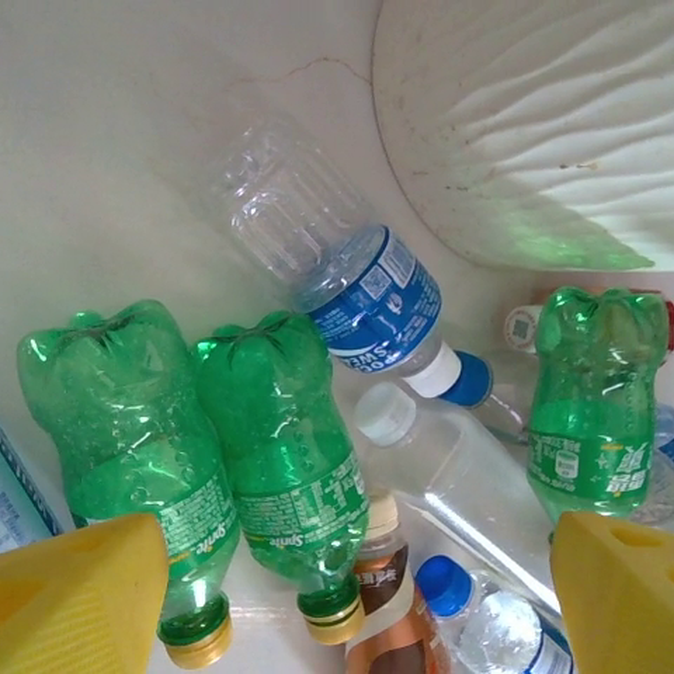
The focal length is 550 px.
Q1. Please provide the x, y, z coordinates, in inches, of the green Sprite bottle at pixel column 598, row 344 in a frame centered at the closed fingertips of the gripper and aligned with the camera (x right, y down, z forward).
A1. 4.7, -1.2, 6.8

